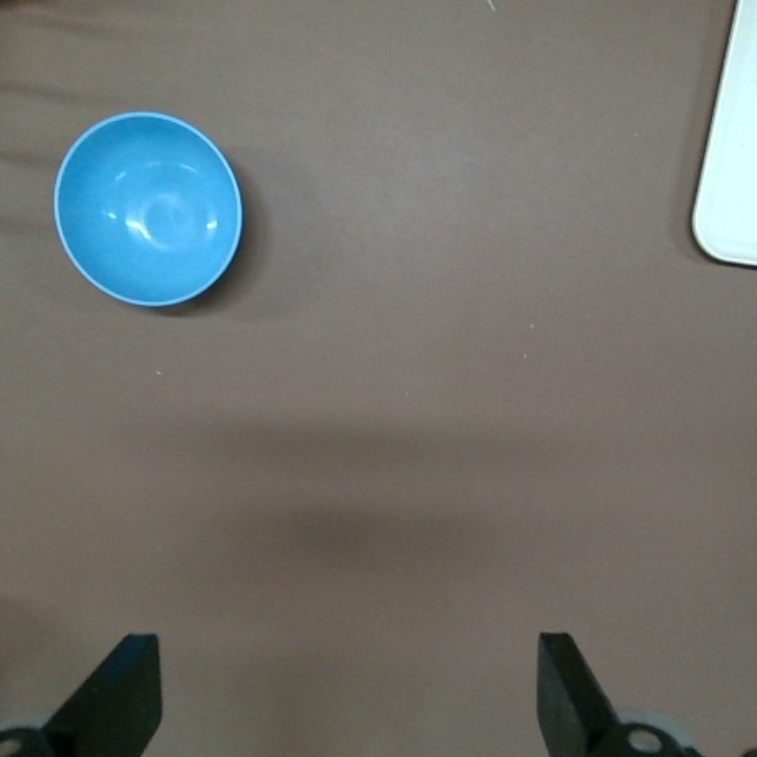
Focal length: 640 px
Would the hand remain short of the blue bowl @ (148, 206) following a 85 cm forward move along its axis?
No
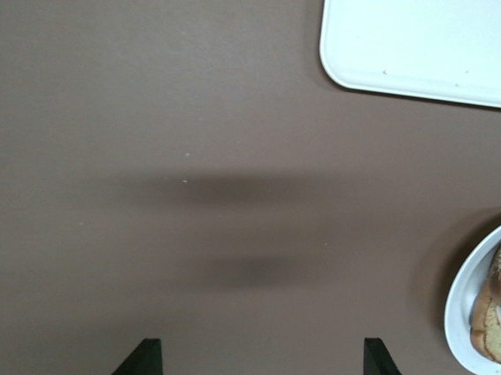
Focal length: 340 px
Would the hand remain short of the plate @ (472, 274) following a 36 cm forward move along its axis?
No
